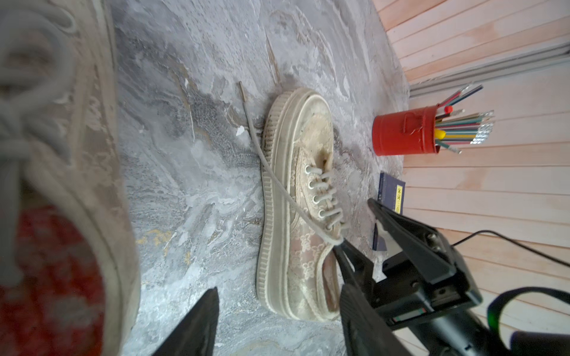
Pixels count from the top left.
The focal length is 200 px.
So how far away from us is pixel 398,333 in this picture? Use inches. 25.1 in.
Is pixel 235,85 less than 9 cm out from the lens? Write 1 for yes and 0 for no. 0
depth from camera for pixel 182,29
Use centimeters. 16.7 cm.
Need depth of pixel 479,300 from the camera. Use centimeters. 15.6 cm.
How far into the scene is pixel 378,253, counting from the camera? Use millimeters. 507 mm.
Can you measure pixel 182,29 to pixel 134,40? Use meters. 0.040 m.
